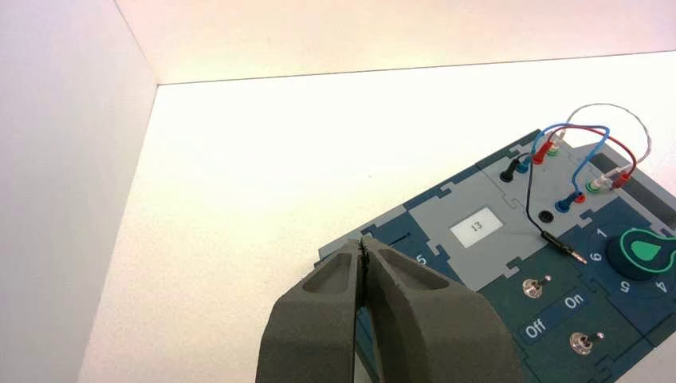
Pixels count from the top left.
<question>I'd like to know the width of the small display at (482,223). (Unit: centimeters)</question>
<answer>2.5 cm</answer>
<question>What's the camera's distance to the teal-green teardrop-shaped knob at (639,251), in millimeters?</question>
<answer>304 mm</answer>
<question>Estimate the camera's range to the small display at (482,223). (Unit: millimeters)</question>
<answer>348 mm</answer>
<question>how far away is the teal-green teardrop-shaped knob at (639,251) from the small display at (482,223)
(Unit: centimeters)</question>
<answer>13.2 cm</answer>
